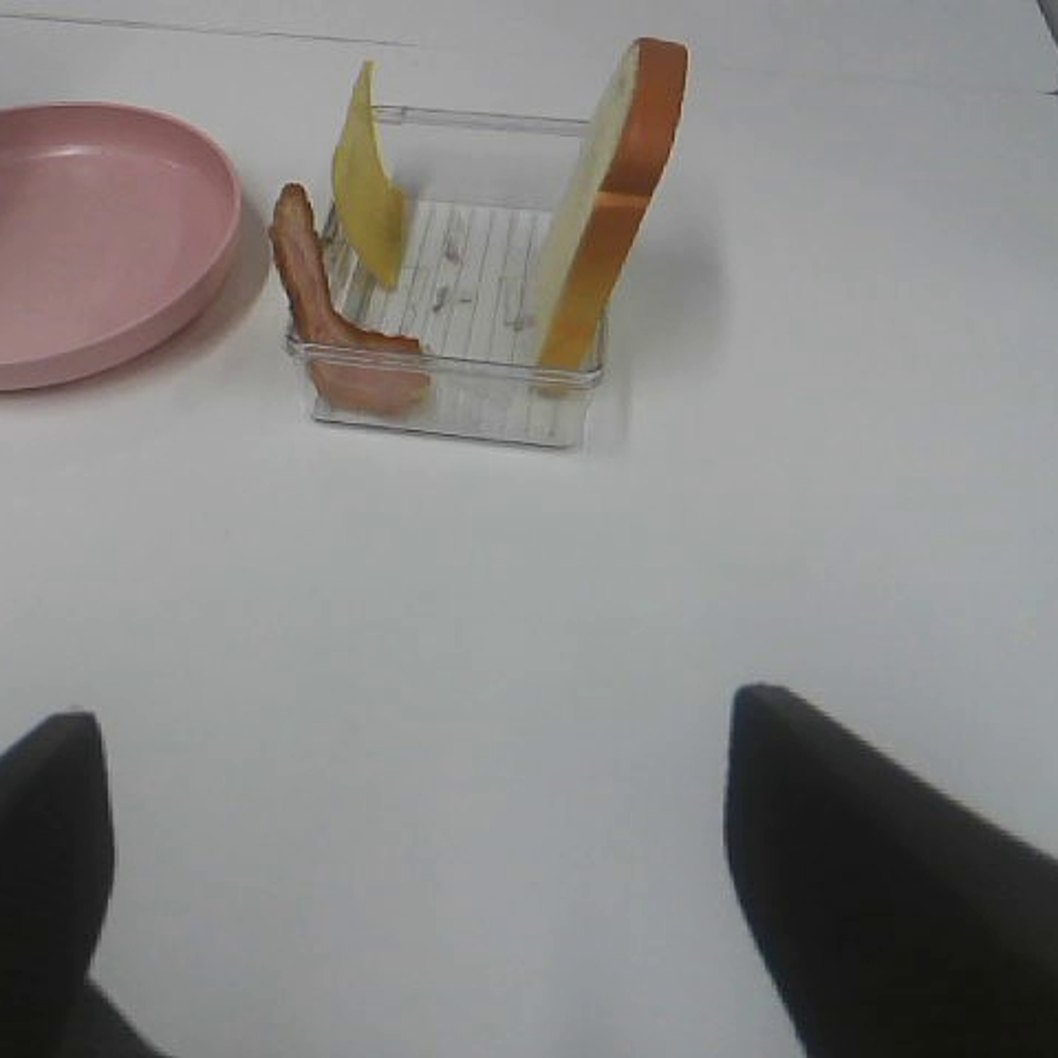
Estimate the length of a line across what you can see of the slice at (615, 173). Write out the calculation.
Physical span ≈ 13.2 cm
Edge pixels: (540, 362), (668, 42)
Span in pixels = √((668 - 540)² + (362 - 42)²) = 345 px
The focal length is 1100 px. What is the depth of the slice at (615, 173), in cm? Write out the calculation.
Distance = focal length · physical span / span in pixels = 1100 · 13.2 / 345 = 42.1 cm
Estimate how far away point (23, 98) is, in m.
0.663
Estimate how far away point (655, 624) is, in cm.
41.8
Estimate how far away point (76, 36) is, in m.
0.708
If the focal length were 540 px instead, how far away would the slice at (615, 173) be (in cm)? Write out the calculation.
Distance = focal length · physical span / span in pixels = 540 · 13.2 / 345 = 20.7 cm
